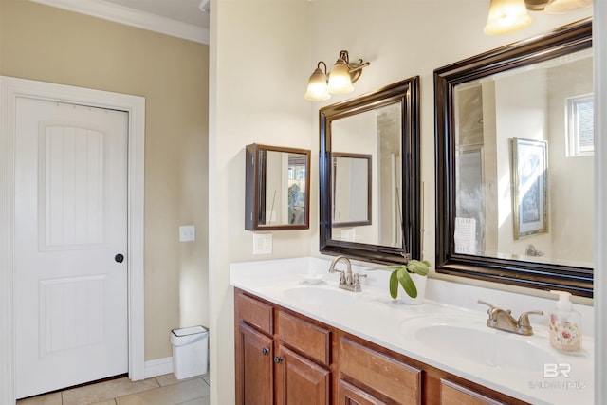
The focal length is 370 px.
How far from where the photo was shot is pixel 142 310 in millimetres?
2783

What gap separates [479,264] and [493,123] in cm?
55

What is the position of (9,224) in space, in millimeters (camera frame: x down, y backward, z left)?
(140, -2357, 1881)

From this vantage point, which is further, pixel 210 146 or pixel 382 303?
pixel 210 146

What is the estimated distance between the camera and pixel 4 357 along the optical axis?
2342 mm

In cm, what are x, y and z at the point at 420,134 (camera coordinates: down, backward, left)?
(-31, -169, -54)

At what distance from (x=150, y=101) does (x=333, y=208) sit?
172cm

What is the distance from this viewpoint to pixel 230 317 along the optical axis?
214 centimetres

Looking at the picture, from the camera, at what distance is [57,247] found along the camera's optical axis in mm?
2570

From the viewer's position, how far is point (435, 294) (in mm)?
1599

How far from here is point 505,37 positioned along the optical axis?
138cm

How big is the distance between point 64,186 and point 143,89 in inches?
35.9

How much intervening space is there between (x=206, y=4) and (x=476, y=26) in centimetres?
182

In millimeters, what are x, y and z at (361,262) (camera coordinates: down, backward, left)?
(328, -2020, -320)

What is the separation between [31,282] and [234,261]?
4.87 ft

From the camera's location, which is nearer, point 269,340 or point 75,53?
point 269,340

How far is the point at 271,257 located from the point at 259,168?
0.56 meters

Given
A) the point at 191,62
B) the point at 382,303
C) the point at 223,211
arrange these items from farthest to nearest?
the point at 191,62
the point at 223,211
the point at 382,303

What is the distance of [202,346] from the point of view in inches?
113

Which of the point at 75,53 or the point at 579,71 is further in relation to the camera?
the point at 75,53

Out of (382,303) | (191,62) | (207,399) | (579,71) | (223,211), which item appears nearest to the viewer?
(579,71)

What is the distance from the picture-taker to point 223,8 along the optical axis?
2119mm

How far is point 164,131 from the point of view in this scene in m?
2.92
